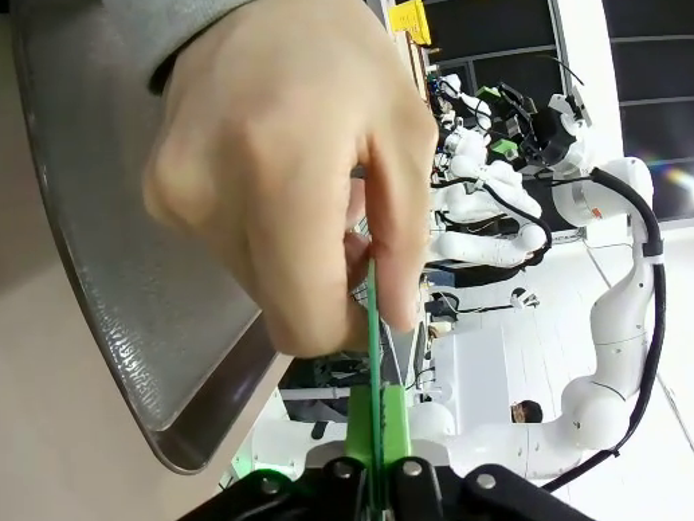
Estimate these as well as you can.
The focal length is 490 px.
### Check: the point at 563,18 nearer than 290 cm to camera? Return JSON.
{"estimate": false}

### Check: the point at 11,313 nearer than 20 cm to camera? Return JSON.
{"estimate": false}

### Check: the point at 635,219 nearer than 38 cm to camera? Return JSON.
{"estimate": false}

